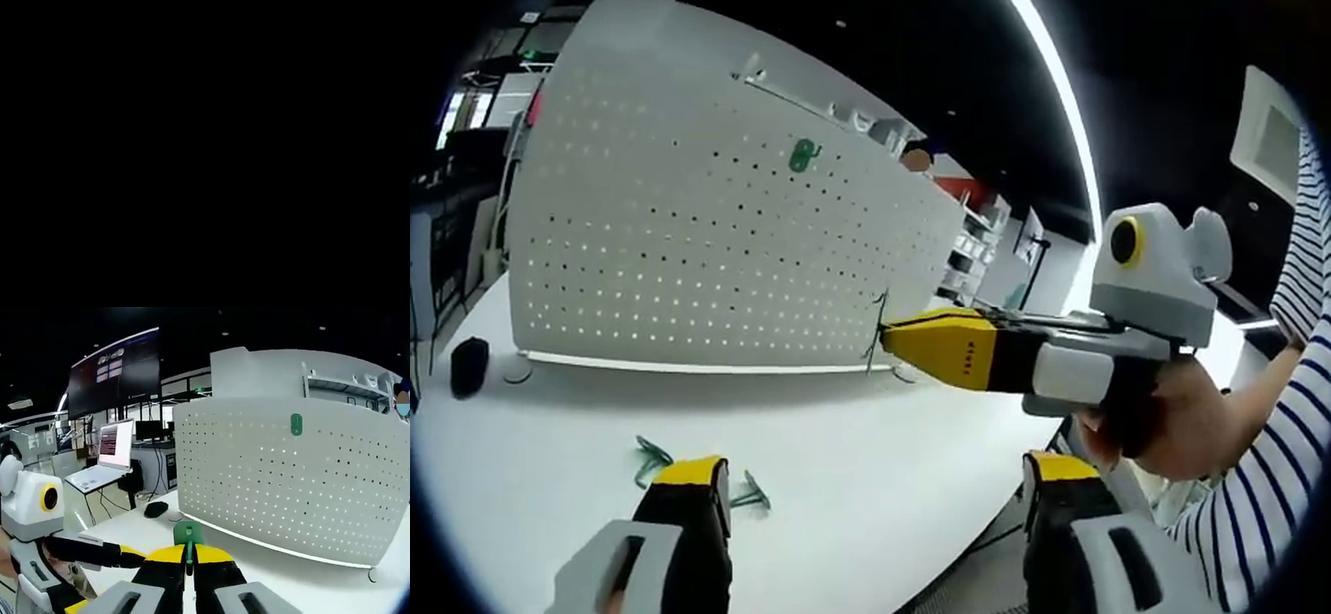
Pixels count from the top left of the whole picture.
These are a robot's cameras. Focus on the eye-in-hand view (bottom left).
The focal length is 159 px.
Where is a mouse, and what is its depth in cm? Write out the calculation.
Pixel: (155, 509)
Endpoints: (145, 509), (167, 509)
Size in the image = 167 - 145 = 22 px
Actual size ≈ 8.1 cm
Depth = focal length · actual size / size in the image = 159 · 8.1 / 22 = 58.5 cm
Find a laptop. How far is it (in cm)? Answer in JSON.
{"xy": [106, 463], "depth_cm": 79.6}
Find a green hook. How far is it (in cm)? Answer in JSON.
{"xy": [186, 534], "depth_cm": 11.9}
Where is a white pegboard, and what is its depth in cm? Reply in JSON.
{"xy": [313, 496], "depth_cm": 25.6}
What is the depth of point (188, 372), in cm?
358.7
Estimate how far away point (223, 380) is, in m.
2.531
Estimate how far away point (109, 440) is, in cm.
78.3
